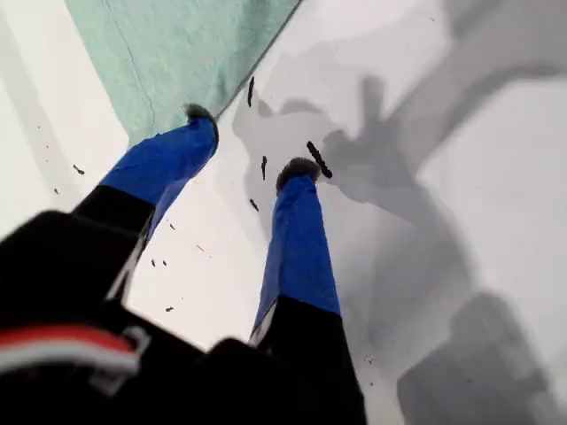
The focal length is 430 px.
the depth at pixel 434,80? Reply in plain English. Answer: Pixel 434,80 lies at roughly 0.123 m from the camera.
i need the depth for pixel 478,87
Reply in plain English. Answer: In camera coordinates, pixel 478,87 has a depth of 0.117 m.
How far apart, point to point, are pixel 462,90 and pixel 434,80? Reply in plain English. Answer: Pixel 462,90 and pixel 434,80 sit about 0.008 m from each other.
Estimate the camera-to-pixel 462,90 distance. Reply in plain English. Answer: The camera is separated from pixel 462,90 by 0.120 m.
